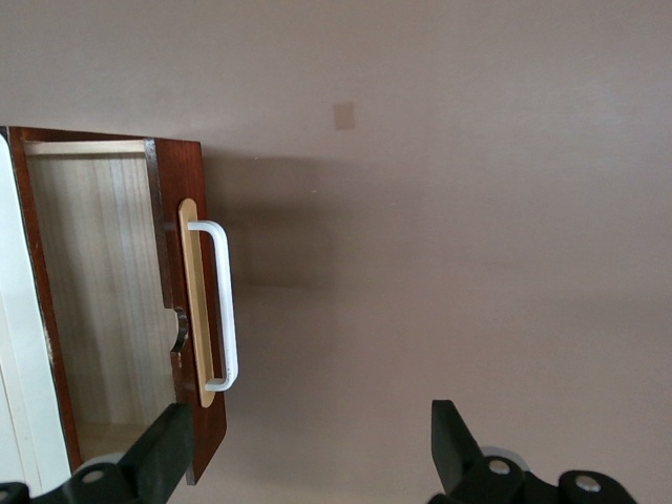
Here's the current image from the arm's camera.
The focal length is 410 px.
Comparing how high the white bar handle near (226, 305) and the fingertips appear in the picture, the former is higher.
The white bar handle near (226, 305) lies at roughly 0.386 m from the camera.
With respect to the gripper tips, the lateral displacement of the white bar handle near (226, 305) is 0.093 m to the left.
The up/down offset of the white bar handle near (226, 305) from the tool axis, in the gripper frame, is 0.029 m down.
